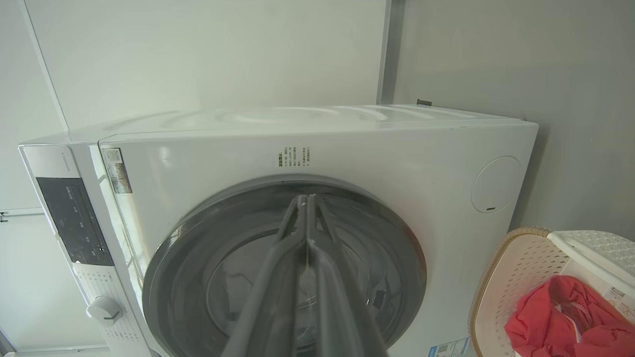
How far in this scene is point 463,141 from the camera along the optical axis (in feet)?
1.379

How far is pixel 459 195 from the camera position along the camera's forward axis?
0.448 metres

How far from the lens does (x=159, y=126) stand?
0.436 m

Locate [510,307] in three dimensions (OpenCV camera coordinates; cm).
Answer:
(35.3, 23.5, 42.0)

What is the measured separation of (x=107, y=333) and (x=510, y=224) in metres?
0.848

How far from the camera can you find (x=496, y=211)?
0.468m

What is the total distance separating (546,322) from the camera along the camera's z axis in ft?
1.183

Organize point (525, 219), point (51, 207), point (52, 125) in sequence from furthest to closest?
point (52, 125) > point (525, 219) > point (51, 207)

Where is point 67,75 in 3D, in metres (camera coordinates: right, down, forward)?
(-0.809, -0.334, 0.783)

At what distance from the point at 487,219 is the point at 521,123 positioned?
18.5cm

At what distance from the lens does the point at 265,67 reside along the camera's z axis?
0.880 metres

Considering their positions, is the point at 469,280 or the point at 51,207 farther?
the point at 469,280

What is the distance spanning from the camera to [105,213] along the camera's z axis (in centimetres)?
37.4

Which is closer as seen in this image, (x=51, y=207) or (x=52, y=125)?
(x=51, y=207)

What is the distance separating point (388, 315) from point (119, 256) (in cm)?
50.9

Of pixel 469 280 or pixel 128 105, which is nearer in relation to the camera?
pixel 469 280

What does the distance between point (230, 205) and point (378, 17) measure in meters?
0.866

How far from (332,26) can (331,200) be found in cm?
73.9

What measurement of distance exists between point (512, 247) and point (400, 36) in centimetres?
85.5

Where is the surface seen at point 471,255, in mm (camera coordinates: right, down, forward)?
(316, 157, 490)

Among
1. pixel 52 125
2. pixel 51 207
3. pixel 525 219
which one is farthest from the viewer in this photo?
pixel 52 125

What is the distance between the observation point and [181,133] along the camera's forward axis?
370 mm

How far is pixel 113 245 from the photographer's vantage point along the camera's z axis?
0.394 meters
